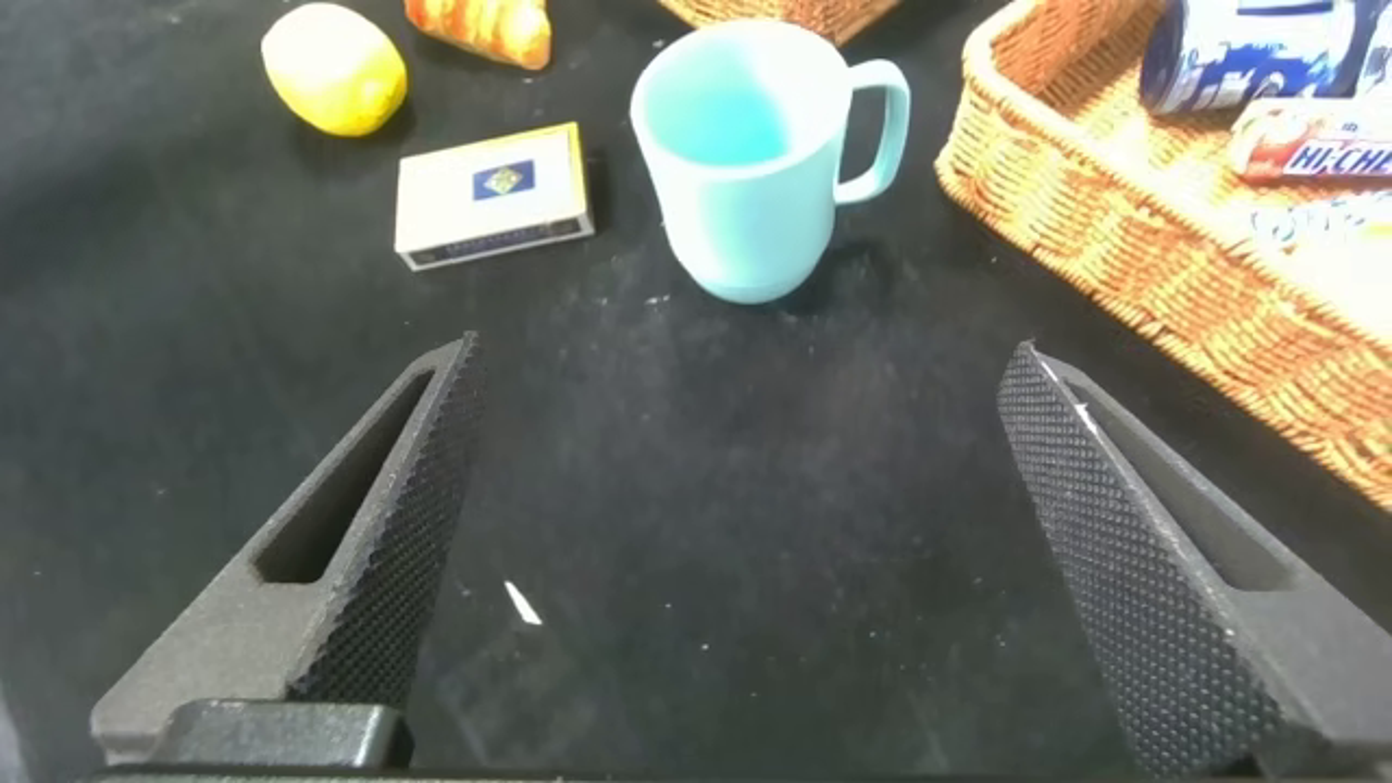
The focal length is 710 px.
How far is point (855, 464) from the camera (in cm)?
29.1
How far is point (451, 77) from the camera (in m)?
0.42
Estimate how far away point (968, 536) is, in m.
0.27
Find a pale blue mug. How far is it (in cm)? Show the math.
Position in the image: (742, 96)
Opposite edges: (661, 55), (834, 208)
Size in the image = √((834 − 661)² + (208 − 55)²) = 231 px
Actual size ≈ 9.0 cm
Distance from the camera = focal length × actual size / size in the image = 710 × 9.0 / 231 = 27.7 cm
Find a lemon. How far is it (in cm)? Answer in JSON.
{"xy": [336, 66], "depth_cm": 37.0}
